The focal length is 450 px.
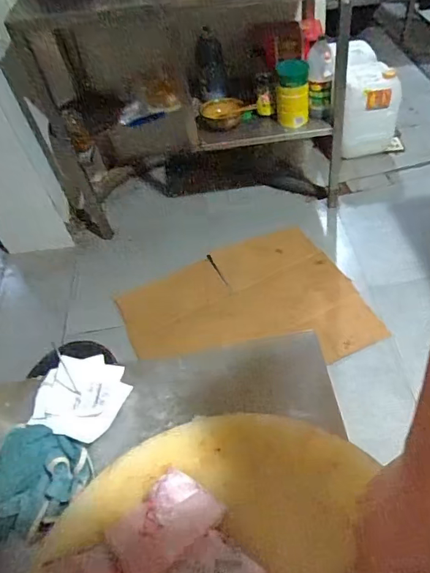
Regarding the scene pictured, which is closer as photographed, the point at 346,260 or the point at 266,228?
the point at 346,260

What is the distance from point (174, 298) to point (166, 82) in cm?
85.2

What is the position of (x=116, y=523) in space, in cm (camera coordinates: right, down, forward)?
(-10.9, 26.8, 51.0)

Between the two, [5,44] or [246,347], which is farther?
[5,44]

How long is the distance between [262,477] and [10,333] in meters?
1.825

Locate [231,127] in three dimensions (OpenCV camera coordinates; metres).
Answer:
(0.075, -0.613, 1.773)

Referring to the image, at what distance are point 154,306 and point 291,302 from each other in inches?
19.98

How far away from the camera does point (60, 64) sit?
1676mm

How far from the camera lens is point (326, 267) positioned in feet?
5.900

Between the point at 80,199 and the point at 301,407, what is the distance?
1699 millimetres

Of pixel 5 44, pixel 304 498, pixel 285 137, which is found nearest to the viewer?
pixel 304 498

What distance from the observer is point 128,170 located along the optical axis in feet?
7.591

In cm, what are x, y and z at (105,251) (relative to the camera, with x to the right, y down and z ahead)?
(-49.3, -15.8, 215.1)

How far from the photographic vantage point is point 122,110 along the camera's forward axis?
1.890m

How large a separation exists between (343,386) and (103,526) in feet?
3.510

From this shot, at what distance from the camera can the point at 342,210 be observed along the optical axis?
1.994m

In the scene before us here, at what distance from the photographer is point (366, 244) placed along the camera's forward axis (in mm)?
1847

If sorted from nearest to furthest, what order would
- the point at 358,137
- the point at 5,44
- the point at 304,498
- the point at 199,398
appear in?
the point at 304,498
the point at 199,398
the point at 5,44
the point at 358,137

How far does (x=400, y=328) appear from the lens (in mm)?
1534

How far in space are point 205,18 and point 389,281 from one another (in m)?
1.138

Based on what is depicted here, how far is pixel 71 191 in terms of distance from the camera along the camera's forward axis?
2033mm

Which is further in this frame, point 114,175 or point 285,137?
point 114,175

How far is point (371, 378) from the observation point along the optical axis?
4.668 ft
